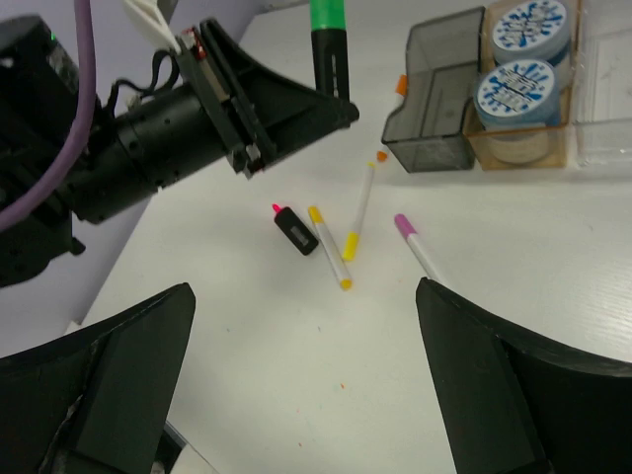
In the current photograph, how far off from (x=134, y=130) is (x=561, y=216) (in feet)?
1.12

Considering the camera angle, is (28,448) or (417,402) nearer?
(28,448)

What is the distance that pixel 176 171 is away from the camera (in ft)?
0.86

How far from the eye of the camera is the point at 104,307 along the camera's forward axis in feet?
2.14

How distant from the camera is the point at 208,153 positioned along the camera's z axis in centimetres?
26.4

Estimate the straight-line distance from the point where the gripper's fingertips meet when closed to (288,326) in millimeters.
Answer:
300

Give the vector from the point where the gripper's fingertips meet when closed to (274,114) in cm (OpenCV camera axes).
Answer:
(-2.5, -10.6, 12.0)

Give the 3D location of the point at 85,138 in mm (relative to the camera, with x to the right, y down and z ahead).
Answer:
(-124, -54, 207)

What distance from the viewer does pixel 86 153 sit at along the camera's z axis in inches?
9.36

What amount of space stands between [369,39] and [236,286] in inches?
15.89

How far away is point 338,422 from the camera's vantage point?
1.193ft

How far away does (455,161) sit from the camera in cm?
38.7

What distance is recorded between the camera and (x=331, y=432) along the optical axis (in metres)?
0.36

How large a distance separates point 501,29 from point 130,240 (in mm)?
637

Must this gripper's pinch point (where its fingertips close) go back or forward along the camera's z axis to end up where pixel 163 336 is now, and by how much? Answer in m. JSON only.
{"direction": "back", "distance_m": 0.029}

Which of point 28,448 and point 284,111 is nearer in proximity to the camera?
point 28,448

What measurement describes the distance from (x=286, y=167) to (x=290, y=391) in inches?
11.72

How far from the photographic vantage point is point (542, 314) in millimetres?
311

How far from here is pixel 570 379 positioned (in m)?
0.06

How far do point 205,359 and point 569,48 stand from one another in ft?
1.64

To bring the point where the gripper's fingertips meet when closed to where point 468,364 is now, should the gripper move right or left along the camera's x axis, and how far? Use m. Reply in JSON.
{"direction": "right", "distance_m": 0.043}

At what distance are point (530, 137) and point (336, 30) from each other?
182mm

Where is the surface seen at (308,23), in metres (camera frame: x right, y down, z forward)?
(-0.017, -0.378, 0.675)

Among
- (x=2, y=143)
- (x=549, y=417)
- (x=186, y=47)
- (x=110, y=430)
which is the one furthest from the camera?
(x=186, y=47)

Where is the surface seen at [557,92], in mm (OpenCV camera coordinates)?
(192, -118, 310)

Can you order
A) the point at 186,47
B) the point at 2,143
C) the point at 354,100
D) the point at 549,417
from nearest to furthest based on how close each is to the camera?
the point at 549,417 → the point at 2,143 → the point at 186,47 → the point at 354,100

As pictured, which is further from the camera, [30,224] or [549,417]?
[30,224]
